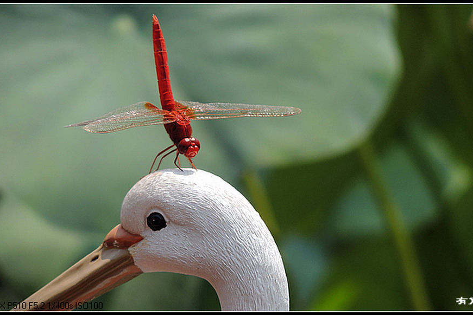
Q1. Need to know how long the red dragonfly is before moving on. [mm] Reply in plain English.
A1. Estimated 68 mm.

